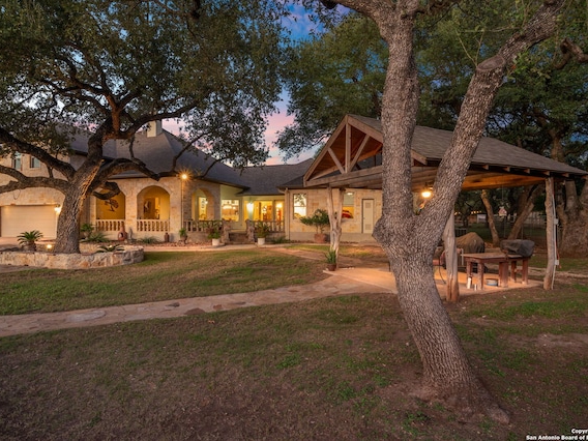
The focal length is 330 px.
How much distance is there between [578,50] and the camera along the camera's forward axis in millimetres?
6842

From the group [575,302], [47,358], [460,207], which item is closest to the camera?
[47,358]

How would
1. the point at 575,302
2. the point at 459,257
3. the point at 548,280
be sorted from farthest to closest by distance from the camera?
the point at 459,257 → the point at 548,280 → the point at 575,302

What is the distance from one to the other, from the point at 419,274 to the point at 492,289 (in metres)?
6.22

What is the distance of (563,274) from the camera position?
34.5ft

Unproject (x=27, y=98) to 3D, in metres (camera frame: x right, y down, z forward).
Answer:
(-9.64, -4.39, 11.44)

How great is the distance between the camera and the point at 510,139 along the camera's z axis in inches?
669

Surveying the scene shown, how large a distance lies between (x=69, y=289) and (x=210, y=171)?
49.5ft

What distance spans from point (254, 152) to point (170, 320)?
36.6 ft

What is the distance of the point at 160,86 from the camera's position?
11.2 meters

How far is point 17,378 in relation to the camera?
3795mm

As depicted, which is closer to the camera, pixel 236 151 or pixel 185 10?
pixel 185 10

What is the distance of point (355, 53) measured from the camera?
1532cm

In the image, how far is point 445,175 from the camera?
3548mm

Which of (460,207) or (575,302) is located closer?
(575,302)

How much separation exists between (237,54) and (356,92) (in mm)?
6903

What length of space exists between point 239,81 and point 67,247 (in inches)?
342

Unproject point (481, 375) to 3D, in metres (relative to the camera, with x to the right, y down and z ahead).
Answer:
(2.21, 1.83, 3.92)

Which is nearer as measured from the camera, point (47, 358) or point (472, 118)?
point (472, 118)

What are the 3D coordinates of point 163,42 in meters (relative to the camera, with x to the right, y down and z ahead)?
(-4.30, -5.82, 10.53)

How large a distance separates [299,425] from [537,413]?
2287 mm

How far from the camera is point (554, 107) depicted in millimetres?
12936

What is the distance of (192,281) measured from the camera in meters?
9.26
